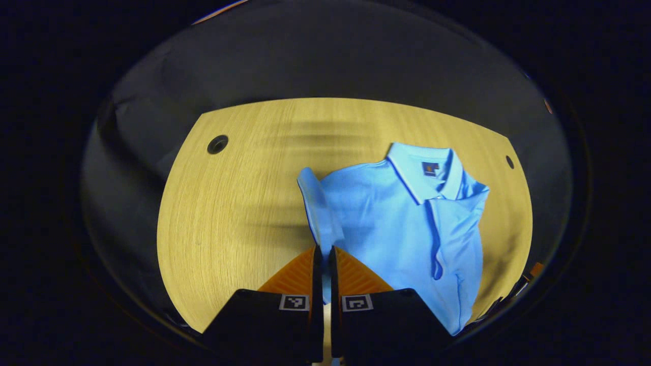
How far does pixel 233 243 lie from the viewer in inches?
8.67

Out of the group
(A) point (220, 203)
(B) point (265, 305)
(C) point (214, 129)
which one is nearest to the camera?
(B) point (265, 305)

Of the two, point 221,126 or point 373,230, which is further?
point 221,126

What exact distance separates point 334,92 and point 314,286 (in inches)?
15.40

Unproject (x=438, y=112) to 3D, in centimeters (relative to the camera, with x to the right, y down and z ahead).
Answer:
(30.7, -23.4, 32.2)

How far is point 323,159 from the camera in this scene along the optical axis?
0.898 ft

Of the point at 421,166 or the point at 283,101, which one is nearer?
the point at 421,166

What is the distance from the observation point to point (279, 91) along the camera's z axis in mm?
306

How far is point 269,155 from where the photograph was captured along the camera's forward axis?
28.1 centimetres

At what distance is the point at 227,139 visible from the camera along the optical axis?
1.002 feet

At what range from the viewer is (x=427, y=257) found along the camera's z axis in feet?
0.65

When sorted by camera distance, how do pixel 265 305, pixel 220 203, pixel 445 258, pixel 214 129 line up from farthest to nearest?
pixel 214 129 → pixel 220 203 → pixel 445 258 → pixel 265 305

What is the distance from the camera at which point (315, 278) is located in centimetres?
9.0

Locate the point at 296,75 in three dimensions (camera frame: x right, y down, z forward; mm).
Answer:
(-61, -261, 257)

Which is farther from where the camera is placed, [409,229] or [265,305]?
[409,229]

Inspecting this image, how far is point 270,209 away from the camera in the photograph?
242mm

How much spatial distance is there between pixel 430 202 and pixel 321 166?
7.62 inches

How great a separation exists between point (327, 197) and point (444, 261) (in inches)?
9.10

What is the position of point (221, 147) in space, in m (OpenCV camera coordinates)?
(-0.233, -0.102, 0.299)

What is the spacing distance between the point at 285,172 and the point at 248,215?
0.338 ft

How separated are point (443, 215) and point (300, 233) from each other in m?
0.23

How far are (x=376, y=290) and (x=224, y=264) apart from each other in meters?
0.25

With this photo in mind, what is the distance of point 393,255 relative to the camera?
205 millimetres
